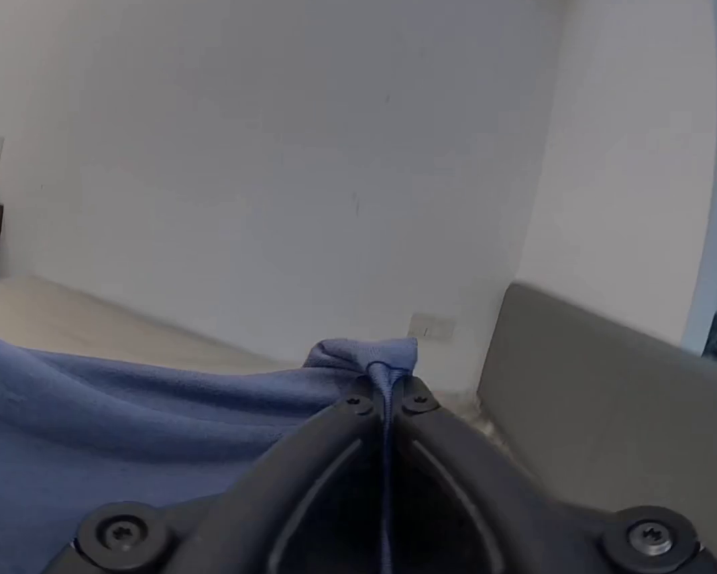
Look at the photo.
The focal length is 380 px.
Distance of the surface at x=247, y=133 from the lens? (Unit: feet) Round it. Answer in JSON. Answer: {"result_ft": 4}
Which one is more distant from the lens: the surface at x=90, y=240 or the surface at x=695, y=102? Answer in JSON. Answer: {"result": "surface at x=90, y=240"}
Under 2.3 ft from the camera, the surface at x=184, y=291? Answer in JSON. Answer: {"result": false}
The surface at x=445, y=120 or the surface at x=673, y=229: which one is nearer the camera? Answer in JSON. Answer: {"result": "surface at x=673, y=229"}
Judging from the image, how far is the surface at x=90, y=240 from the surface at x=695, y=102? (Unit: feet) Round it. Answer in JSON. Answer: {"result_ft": 7}
